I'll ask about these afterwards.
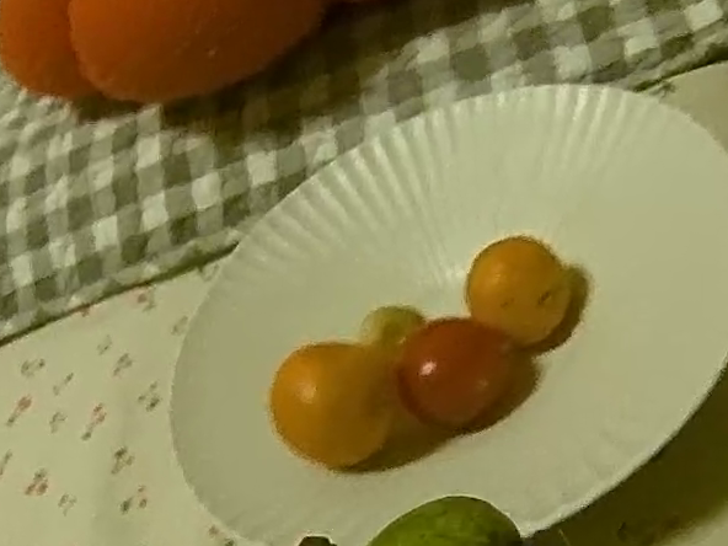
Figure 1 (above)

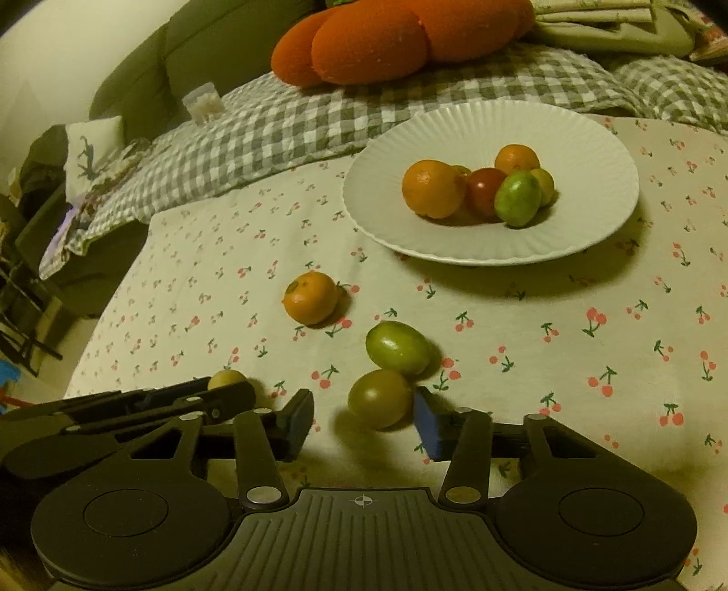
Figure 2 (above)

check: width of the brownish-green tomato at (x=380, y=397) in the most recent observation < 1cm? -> Nope.
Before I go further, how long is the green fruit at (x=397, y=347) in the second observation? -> About 3.7cm.
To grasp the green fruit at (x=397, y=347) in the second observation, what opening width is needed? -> That'd be about 2.4cm.
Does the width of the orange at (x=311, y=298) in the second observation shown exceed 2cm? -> Yep.
